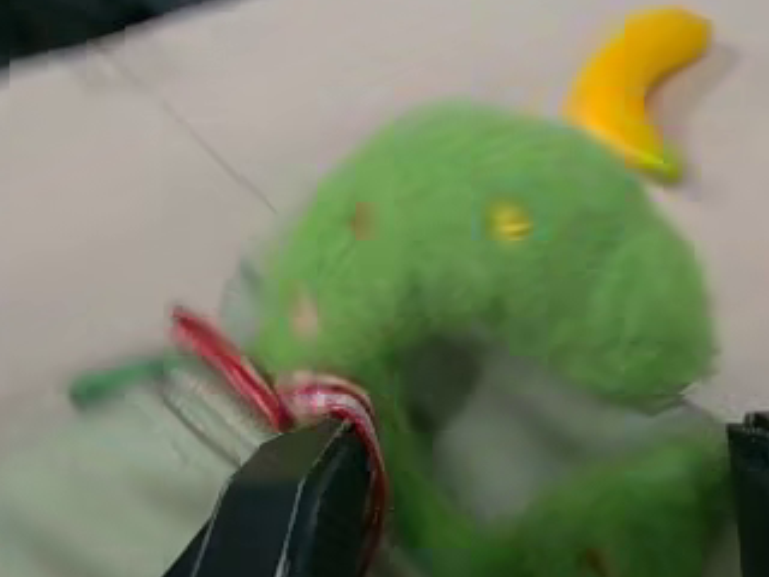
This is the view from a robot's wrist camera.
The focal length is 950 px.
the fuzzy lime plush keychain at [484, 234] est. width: 2.5 inches
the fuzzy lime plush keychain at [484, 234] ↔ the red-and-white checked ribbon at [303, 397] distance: 1.1 inches
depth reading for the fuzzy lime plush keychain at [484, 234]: 4.3 inches
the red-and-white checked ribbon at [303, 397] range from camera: 4.3 inches
